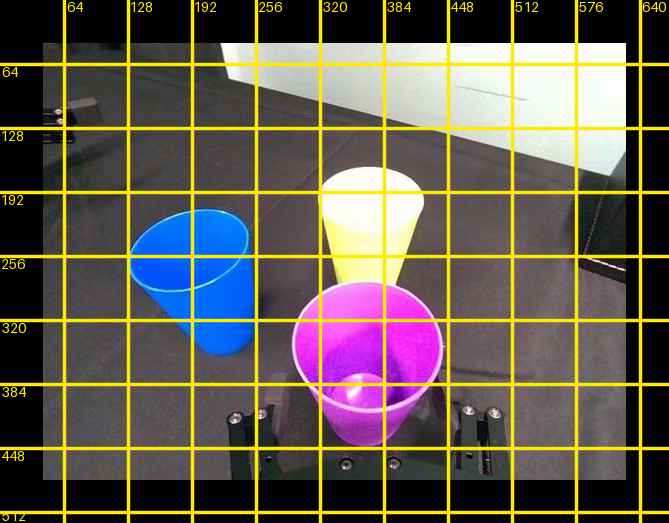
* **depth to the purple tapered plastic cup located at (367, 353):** 20.6 cm.
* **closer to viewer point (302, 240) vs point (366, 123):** Point (302, 240).
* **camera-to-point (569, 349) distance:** 23.7 cm.
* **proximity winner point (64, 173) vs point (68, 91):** Point (64, 173).
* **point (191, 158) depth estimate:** 40.9 cm.
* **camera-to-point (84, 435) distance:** 20.8 cm.
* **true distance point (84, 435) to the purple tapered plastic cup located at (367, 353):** 17.3 cm.
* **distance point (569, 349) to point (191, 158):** 40.7 cm.
